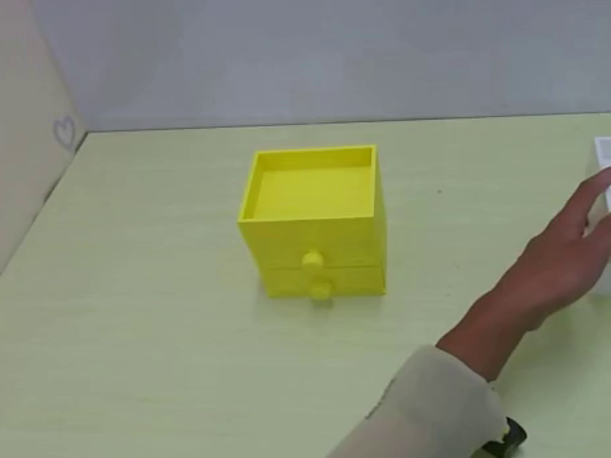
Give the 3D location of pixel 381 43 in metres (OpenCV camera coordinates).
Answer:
(0.077, -0.209, 0.628)

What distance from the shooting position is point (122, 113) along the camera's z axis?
0.809 metres

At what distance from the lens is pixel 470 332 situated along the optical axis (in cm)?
42.3

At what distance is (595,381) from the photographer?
0.486 metres

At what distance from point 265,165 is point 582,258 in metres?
0.277

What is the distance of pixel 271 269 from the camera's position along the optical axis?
0.556 meters

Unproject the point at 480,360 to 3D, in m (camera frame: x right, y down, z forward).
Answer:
(0.119, 0.099, 0.421)

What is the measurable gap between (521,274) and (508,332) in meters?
0.047

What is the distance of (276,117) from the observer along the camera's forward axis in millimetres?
721

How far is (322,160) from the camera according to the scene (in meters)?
0.551

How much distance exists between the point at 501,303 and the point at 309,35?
37.2 cm

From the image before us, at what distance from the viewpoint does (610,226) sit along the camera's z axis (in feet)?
1.446

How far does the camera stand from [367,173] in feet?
1.740

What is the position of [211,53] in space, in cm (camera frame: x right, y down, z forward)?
(-10.2, -21.2, 68.7)

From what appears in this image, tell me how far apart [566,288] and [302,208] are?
212 mm

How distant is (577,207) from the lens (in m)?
0.465
